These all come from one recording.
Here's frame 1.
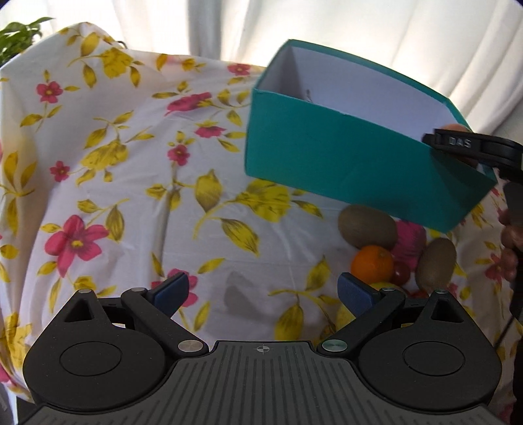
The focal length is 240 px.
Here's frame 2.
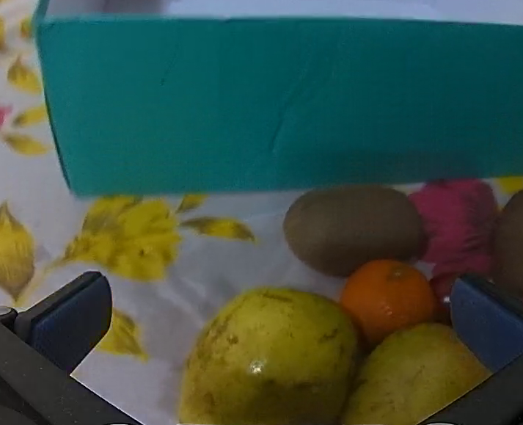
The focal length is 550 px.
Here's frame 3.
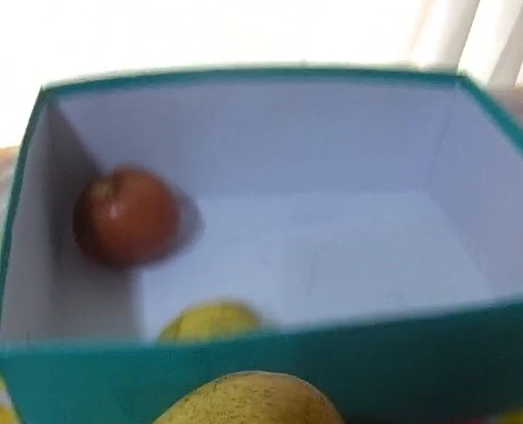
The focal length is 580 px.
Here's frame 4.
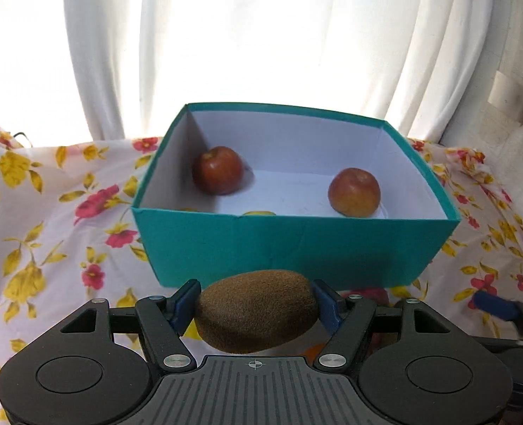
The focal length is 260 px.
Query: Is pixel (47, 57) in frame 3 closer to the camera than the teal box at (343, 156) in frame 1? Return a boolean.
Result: False
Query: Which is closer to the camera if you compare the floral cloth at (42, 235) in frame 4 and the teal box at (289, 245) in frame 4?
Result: The teal box
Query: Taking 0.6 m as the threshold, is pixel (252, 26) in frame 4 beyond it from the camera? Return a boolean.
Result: False
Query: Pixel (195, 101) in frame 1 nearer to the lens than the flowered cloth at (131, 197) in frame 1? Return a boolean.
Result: False
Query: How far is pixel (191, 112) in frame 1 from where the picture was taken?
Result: Roughly 0.332 m
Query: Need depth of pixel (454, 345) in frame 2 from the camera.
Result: Roughly 0.191 m
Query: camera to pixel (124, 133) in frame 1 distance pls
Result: Roughly 0.301 m
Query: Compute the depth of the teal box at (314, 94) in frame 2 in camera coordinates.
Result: Roughly 0.242 m
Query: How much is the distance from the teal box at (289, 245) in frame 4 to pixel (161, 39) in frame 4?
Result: Roughly 0.347 m
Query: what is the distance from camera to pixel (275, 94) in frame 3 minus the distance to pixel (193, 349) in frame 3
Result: Roughly 0.176 m
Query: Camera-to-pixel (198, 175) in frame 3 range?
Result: Roughly 0.407 m
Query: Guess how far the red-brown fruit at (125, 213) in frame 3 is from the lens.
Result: Roughly 0.347 m
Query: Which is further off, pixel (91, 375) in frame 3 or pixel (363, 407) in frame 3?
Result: Pixel (363, 407) in frame 3
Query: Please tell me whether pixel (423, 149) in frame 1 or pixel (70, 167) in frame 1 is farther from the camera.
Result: Pixel (70, 167) in frame 1
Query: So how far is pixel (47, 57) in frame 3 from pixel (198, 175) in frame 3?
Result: Roughly 0.157 m
